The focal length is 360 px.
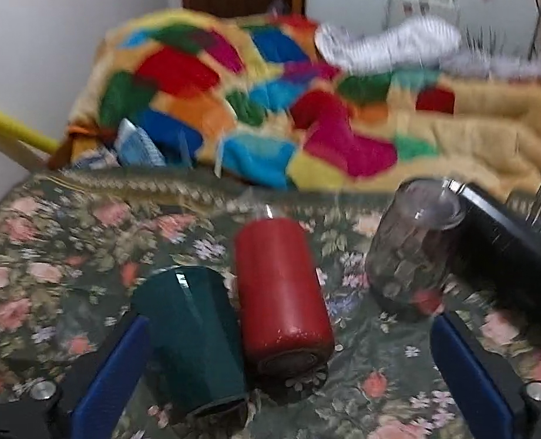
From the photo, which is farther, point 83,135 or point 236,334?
point 83,135

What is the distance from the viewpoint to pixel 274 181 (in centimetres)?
54.6

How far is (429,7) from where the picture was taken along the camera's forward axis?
141.1 cm

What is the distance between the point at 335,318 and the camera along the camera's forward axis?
27.2 cm

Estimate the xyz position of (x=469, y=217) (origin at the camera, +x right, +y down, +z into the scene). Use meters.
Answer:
(0.166, -0.002, 0.270)

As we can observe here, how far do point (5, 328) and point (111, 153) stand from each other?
14.77 inches

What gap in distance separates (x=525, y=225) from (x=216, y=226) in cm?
28.6

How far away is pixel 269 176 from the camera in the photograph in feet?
1.796

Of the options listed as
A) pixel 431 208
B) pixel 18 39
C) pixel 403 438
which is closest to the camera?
pixel 403 438

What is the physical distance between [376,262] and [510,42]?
223.4 centimetres

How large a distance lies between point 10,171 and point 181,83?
3.273ft

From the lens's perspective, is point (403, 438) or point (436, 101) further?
point (436, 101)

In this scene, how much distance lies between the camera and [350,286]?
0.958ft

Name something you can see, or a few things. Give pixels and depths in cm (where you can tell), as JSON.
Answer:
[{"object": "red cup", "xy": [282, 293], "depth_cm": 23.1}, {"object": "green cup", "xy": [197, 343], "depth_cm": 20.2}, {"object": "black cup", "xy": [531, 273], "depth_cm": 22.9}, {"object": "clear glass", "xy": [407, 249]}]

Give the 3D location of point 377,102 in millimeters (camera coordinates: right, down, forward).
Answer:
(219, -243, 697)

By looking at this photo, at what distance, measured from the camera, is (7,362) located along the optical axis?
26.7 centimetres

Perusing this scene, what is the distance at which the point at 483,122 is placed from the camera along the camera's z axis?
58.4 cm

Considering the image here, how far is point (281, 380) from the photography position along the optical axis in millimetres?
239
